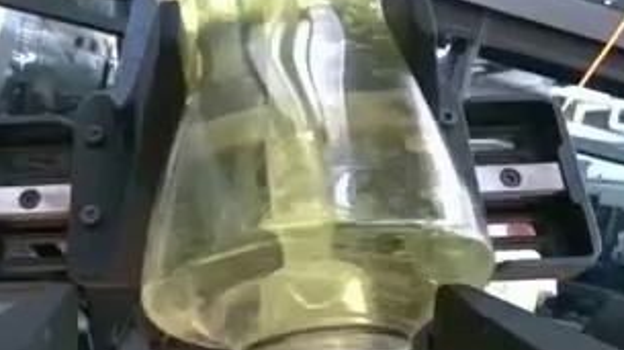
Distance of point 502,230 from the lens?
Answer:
roughly 19.7 cm
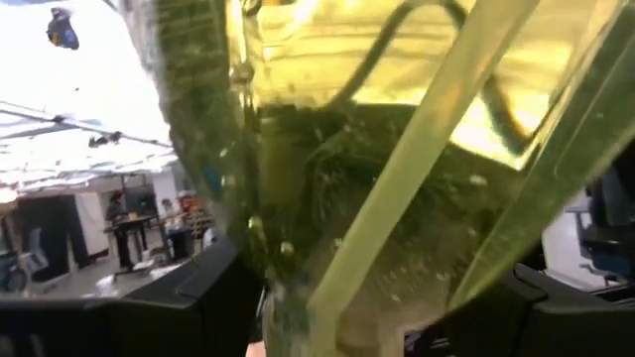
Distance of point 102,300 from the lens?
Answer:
roughly 3.5 cm
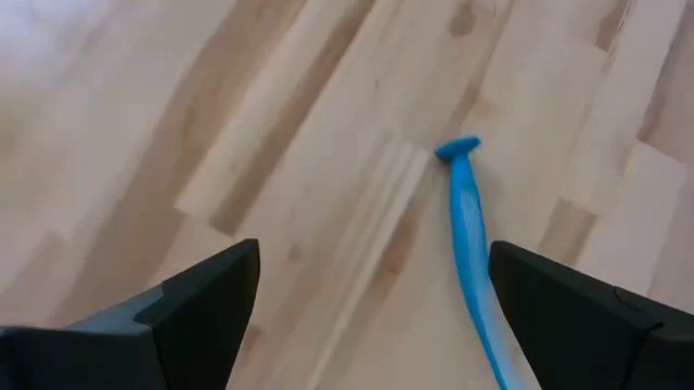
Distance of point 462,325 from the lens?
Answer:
roughly 23.4 cm
